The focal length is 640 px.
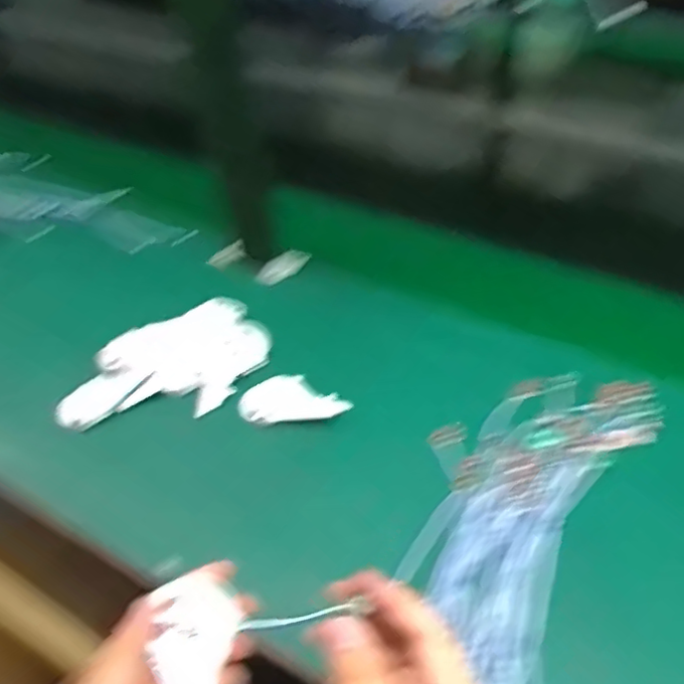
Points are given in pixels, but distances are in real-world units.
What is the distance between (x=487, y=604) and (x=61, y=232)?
2.323ft

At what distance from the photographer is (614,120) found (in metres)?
1.817

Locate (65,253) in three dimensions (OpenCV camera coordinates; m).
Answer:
(-0.380, -0.121, 0.880)

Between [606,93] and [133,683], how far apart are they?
1.864 m

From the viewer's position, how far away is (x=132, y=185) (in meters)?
0.903

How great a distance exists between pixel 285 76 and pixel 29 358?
0.946 meters

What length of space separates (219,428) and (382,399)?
0.962 feet

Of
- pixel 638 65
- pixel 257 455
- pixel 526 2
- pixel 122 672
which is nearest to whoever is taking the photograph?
pixel 122 672

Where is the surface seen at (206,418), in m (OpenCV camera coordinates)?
(-0.221, 0.126, 1.045)

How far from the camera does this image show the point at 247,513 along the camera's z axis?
109.9 centimetres

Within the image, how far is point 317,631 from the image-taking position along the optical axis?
33.5 centimetres

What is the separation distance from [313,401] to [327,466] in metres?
0.574

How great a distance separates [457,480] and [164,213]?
0.610m

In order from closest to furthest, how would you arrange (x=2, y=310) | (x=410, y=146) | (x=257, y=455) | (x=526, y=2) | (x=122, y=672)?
(x=122, y=672) < (x=2, y=310) < (x=257, y=455) < (x=526, y=2) < (x=410, y=146)

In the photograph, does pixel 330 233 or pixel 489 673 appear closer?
pixel 489 673

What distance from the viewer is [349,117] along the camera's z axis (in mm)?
1780

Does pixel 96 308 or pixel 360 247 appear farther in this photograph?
pixel 96 308

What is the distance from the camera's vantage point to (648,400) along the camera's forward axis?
1.949ft

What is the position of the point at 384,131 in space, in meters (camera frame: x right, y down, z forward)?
(0.127, -0.625, 1.899)

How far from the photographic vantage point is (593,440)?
1.897 feet

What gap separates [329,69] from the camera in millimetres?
1590

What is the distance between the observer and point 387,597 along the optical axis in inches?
12.93
